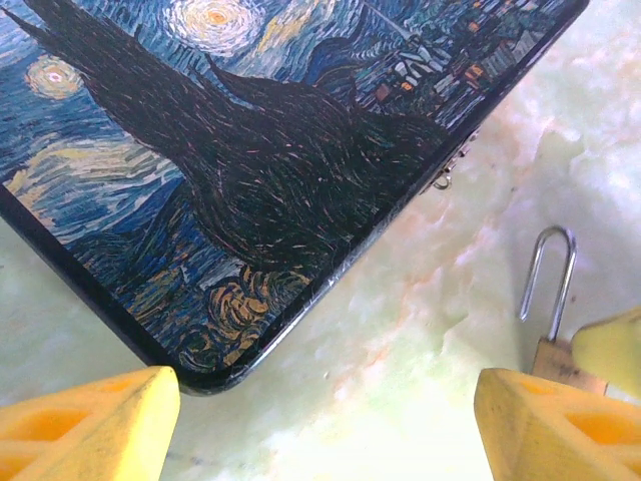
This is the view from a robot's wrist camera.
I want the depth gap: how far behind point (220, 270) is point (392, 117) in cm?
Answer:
2.8 cm
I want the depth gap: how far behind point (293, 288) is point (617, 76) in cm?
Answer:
19.4 cm
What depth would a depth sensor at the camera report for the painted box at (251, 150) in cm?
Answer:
11.8 cm
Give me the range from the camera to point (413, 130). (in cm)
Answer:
13.1 cm
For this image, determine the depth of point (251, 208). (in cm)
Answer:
11.1 cm
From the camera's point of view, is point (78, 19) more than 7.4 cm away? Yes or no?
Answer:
yes
